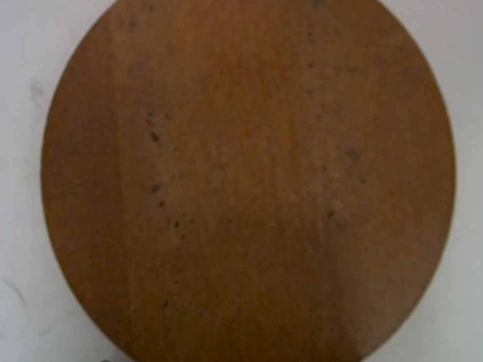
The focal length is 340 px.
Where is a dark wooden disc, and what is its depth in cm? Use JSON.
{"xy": [248, 160], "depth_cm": 9.0}
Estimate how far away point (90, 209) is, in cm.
9.0
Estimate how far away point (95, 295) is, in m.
0.089
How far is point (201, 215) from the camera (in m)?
0.089
